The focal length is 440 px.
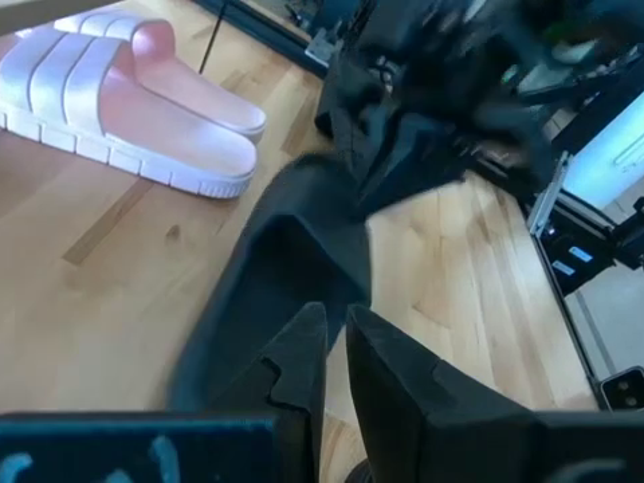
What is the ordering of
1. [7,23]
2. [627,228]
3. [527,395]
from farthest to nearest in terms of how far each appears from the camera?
[627,228] > [527,395] > [7,23]

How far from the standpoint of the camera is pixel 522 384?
16.19 inches

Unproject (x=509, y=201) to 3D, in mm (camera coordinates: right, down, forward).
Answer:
(310, -65, 739)

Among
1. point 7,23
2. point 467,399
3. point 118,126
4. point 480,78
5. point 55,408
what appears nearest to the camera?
point 467,399

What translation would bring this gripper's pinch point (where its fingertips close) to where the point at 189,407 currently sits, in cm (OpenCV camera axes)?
(-7.3, 6.6, 11.1)

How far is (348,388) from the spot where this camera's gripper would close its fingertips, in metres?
0.201

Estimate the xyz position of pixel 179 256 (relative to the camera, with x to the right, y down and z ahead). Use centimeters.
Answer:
(-10.4, 1.1, 30.8)

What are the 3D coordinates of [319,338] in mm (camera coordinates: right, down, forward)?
(-1, 19, 84)

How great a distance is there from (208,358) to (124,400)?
0.156 ft

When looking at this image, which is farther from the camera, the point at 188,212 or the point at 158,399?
the point at 188,212

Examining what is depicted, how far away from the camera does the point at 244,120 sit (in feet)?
1.420

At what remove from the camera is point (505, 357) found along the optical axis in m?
0.426

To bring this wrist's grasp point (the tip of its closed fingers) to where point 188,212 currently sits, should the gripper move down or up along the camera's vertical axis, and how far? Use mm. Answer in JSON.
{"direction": "up", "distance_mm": 43}

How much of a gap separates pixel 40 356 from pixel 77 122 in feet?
0.596

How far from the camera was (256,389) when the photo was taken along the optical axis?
6.3 cm

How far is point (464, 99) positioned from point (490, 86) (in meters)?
0.015

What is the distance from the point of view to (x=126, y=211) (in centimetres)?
31.3

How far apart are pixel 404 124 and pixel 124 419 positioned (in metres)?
0.277

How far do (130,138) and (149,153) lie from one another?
0.68 inches

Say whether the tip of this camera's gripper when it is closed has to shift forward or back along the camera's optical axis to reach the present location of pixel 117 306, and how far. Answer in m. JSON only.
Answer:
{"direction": "forward", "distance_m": 0.147}

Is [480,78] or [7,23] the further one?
[480,78]

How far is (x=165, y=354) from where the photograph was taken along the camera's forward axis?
25.1 cm

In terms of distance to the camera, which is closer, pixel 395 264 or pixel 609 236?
pixel 395 264

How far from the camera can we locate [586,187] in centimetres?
367.6

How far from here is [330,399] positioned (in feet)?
0.921

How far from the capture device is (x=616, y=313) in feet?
9.086
